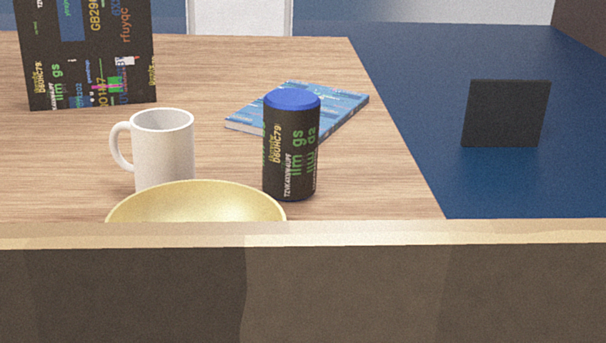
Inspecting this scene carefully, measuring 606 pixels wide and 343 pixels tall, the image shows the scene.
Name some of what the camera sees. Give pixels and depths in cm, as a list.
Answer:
- mug (158,146): 71.0 cm
- can (290,143): 72.7 cm

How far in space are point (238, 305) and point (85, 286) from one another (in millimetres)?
64

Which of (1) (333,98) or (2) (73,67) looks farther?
(1) (333,98)

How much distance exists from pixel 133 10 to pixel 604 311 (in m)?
0.830

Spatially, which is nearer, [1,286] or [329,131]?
[1,286]

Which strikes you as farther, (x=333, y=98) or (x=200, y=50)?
(x=200, y=50)

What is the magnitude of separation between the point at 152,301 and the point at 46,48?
2.558 ft

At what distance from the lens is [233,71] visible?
1.195m

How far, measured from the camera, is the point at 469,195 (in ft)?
8.952

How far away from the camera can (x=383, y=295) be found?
0.283 metres

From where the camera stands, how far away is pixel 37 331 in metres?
0.276

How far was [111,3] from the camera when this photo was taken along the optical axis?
95.0 cm

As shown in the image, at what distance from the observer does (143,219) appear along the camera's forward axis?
668 mm

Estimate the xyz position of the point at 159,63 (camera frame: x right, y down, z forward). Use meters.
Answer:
(-0.272, -0.205, 1.223)

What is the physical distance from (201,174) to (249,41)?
628mm

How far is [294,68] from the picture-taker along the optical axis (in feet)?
4.020

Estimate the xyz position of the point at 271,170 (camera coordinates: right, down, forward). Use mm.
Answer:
(-36, -1, 750)

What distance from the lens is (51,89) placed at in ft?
3.206
